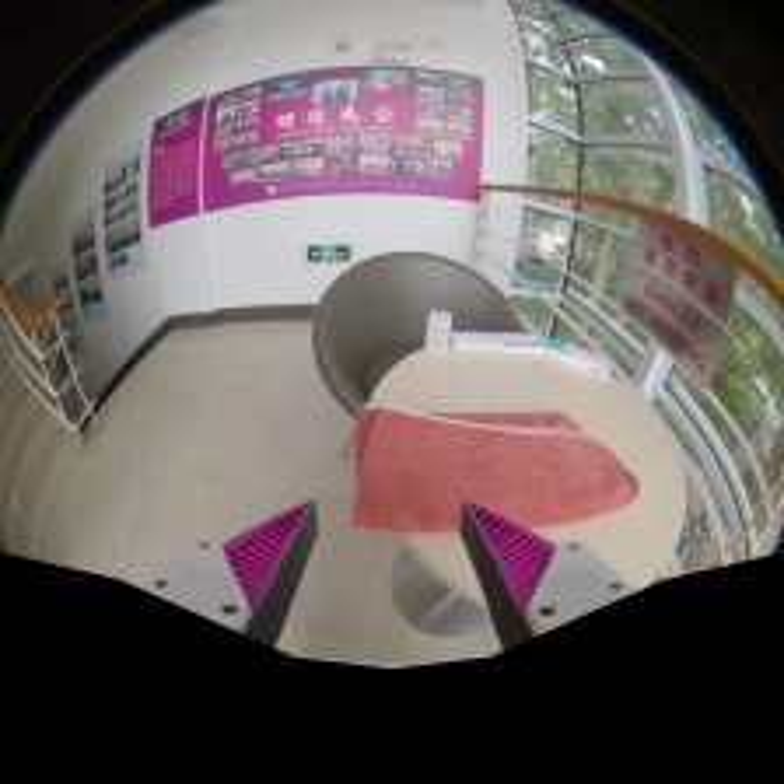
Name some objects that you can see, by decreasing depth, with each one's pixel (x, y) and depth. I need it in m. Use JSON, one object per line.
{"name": "green exit sign", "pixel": [316, 253], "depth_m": 2.177}
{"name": "gray chair", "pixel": [376, 313], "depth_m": 1.152}
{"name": "gray chair", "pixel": [428, 607], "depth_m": 0.809}
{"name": "white long box", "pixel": [463, 337], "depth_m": 0.618}
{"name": "white small box", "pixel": [565, 351], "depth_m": 0.598}
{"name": "white small box", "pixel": [439, 323], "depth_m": 0.560}
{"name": "red towel", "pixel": [418, 474], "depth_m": 0.339}

